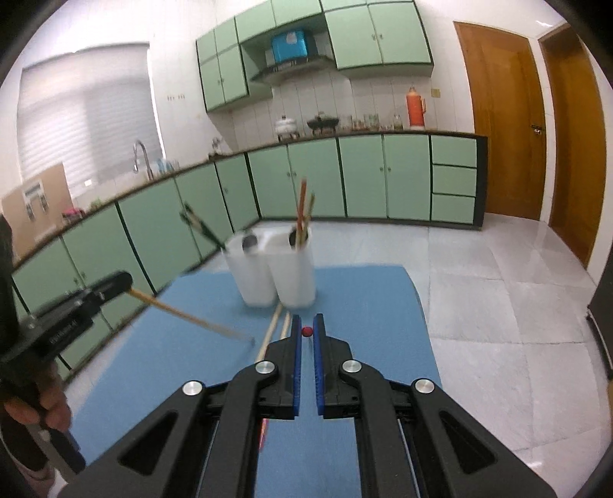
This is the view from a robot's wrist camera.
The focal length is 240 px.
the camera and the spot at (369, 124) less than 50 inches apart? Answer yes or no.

No

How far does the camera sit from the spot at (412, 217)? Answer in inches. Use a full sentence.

The spot at (412, 217) lies at roughly 69.6 inches from the camera.

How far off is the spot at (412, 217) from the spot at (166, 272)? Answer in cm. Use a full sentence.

The distance of the spot at (166, 272) from the spot at (412, 217) is about 194.3 centimeters.

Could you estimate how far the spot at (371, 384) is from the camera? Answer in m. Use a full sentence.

The camera is separated from the spot at (371, 384) by 0.067 meters.

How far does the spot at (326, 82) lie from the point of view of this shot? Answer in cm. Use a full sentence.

The z-distance from the camera to the spot at (326, 82) is 188.0 centimeters.

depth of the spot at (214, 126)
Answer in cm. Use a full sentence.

The spot at (214, 126) lies at roughly 226.3 centimeters from the camera.

